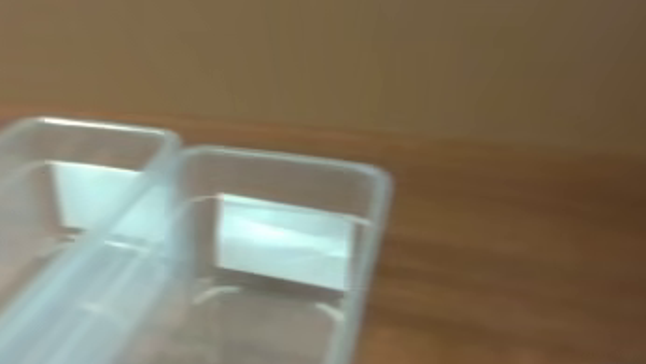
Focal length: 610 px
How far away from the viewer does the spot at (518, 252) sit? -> 0.462 metres, roughly.
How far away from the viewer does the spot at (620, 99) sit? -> 0.594 metres, roughly.
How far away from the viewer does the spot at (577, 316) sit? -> 0.405 metres, roughly.
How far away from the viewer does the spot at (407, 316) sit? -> 0.393 metres, roughly.
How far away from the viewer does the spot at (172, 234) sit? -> 0.394 metres, roughly.
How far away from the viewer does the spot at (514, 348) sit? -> 0.375 metres, roughly.
